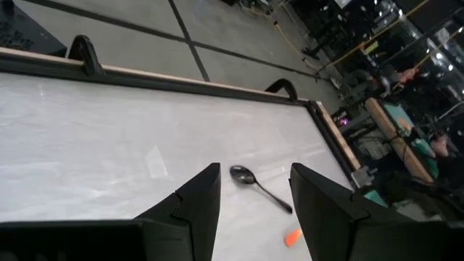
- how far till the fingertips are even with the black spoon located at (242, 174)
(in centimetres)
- 30.8 cm
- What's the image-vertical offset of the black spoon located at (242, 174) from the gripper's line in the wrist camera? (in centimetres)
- 17.8 cm down
